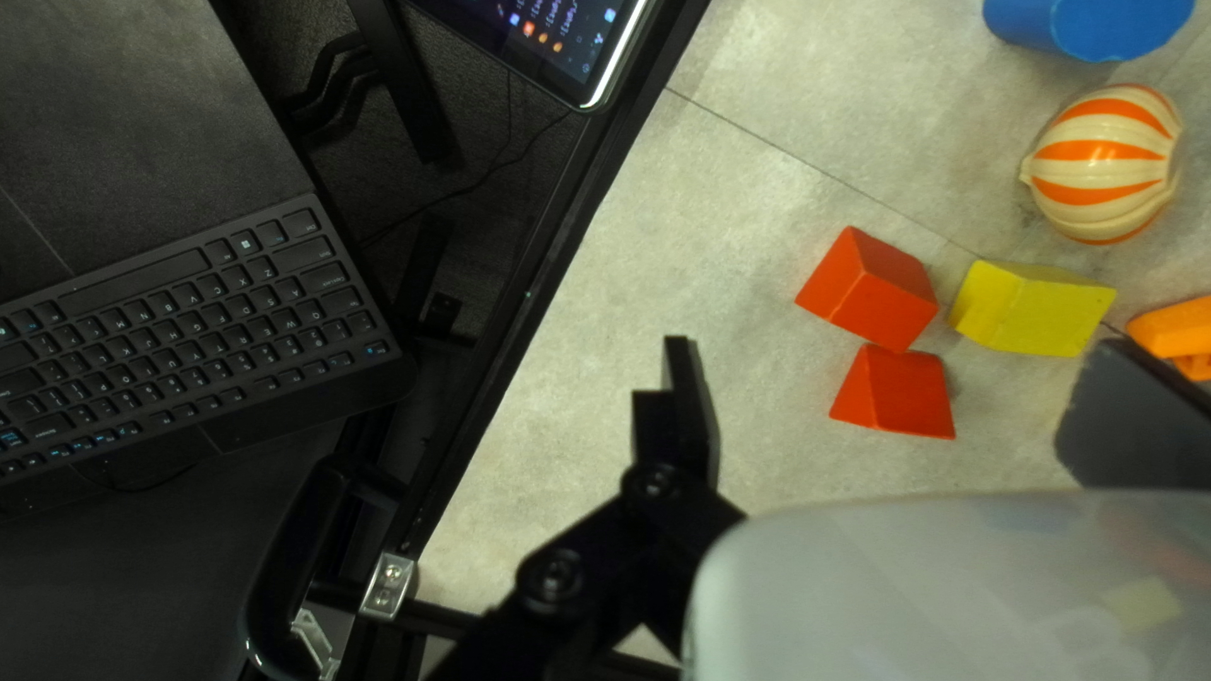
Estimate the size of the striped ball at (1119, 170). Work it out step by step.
Physical size: about 4.7 cm
Edge pixels: (1061, 112), (1160, 211)
Size in pixels = sqrt((1160 - 1061)^2 + (211 - 112)^2) = 140 px
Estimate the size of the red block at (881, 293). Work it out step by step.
Physical size: about 4.8 cm
Edge pixels: (820, 263), (930, 318)
Size in pixels = sqrt((930 - 820)^2 + (318 - 263)^2) = 123 px
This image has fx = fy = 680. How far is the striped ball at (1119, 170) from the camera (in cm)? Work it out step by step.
Depth = focal length * physical size / size in pixels = 680 * 4.7 / 140 = 22.8 cm
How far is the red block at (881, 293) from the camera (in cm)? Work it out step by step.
Depth = focal length * physical size / size in pixels = 680 * 4.8 / 123 = 26.5 cm
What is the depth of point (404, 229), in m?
1.217
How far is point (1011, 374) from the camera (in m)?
0.327
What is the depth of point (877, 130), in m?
0.262
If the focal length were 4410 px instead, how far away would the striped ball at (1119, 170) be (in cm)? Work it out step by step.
Depth = focal length * physical size / size in pixels = 4410 * 4.7 / 140 = 148.1 cm
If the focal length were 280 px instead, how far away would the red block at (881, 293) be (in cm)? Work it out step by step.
Depth = focal length * physical size / size in pixels = 280 * 4.8 / 123 = 10.9 cm
